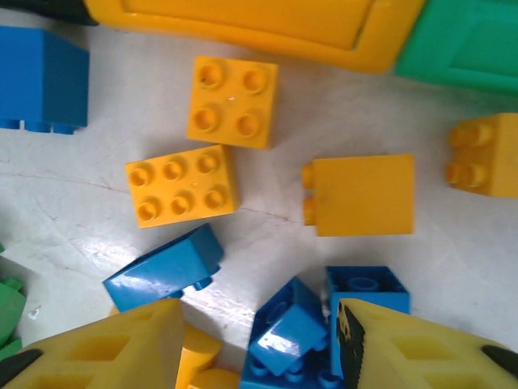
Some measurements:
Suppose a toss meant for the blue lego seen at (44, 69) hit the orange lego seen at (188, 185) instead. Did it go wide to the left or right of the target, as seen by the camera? right
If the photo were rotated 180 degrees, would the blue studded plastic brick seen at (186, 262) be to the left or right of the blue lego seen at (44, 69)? left
